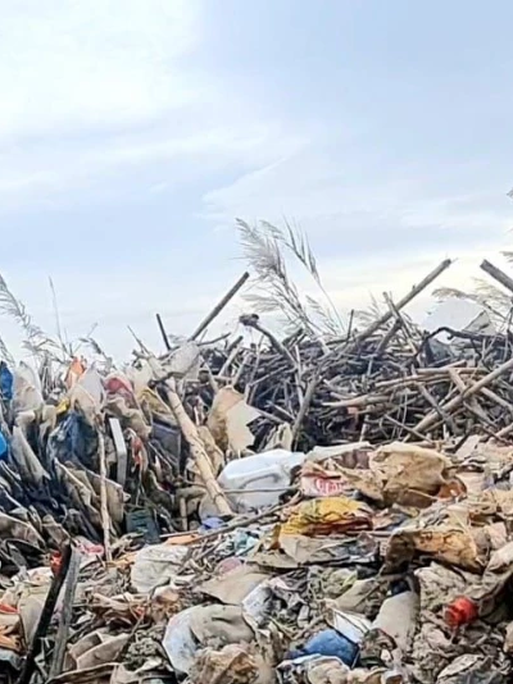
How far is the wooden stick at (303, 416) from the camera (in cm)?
494.1
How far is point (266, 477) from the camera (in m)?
4.105
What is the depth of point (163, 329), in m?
5.801
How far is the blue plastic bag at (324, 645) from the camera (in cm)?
229.3
